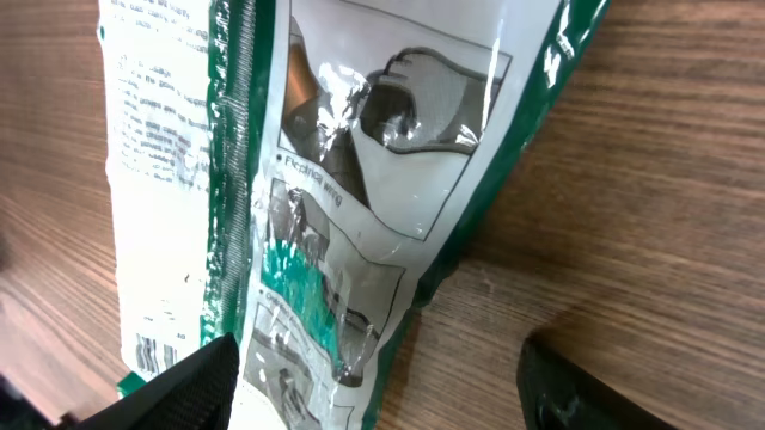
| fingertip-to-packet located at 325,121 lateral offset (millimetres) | left: 11 |
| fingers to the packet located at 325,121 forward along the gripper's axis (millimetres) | 13 |
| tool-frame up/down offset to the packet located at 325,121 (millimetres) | up: 54 |
